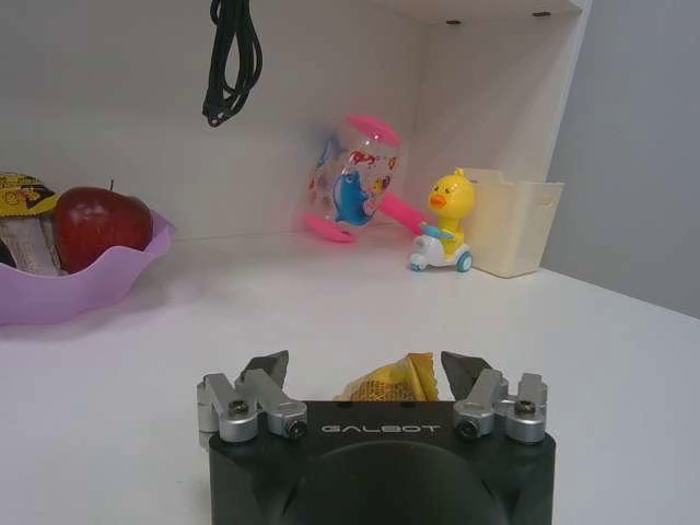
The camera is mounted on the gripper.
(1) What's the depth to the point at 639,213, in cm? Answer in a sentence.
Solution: It's about 73 centimetres away.
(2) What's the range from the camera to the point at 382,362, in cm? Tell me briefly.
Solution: Roughly 31 centimetres.
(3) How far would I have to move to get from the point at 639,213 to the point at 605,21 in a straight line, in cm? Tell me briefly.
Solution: 33 centimetres
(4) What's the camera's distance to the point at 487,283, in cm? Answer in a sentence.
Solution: That's 52 centimetres.
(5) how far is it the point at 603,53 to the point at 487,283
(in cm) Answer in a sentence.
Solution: They're about 52 centimetres apart.
